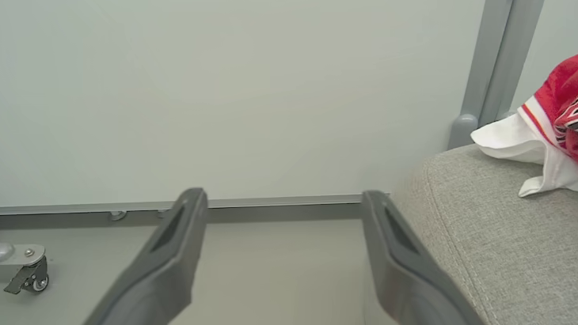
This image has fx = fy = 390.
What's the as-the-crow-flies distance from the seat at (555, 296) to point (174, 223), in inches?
About 9.4in.
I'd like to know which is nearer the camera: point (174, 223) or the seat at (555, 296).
Point (174, 223).
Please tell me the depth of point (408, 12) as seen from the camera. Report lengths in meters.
About 0.558m.
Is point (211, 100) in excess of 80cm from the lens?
No.
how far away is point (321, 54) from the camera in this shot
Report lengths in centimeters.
About 58.8cm.
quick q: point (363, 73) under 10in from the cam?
No.
